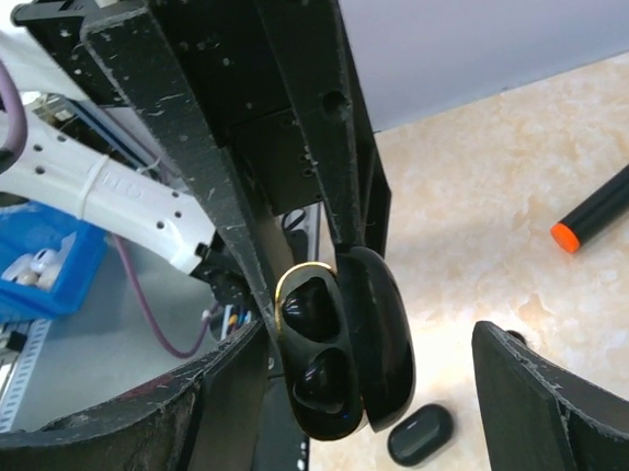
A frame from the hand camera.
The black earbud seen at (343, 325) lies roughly 17 mm from the fingertips.
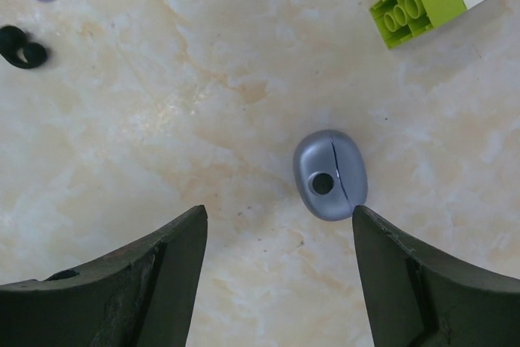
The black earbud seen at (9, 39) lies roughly 203 mm from the fingertips.
